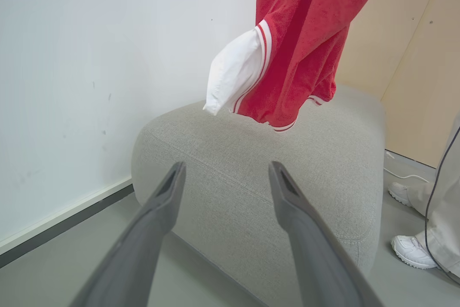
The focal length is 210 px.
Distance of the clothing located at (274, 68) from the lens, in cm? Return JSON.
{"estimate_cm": 30.0}
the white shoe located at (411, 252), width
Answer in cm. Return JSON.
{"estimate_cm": 7.6}
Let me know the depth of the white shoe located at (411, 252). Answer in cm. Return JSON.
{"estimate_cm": 64.8}
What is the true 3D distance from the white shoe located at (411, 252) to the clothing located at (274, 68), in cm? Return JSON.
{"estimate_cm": 76.9}
